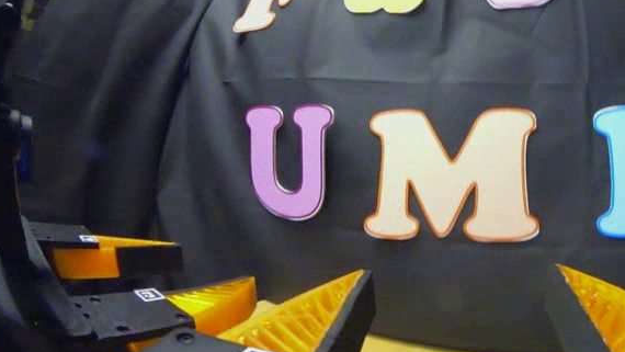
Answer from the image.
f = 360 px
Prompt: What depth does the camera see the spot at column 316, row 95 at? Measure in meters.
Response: ~0.858 meters

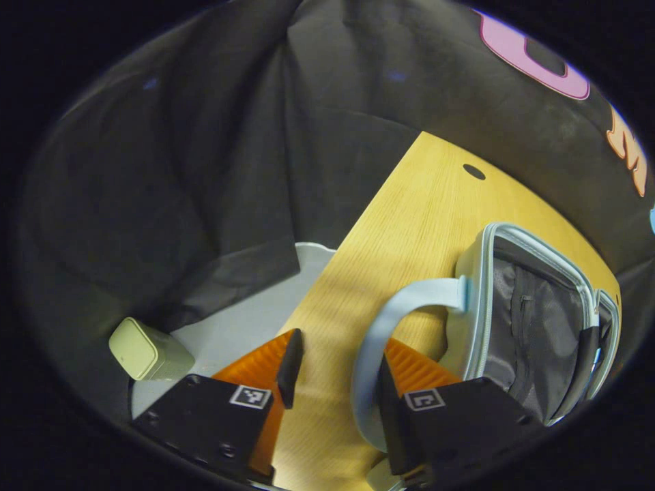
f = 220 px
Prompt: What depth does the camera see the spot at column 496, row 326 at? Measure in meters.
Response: ~0.135 meters

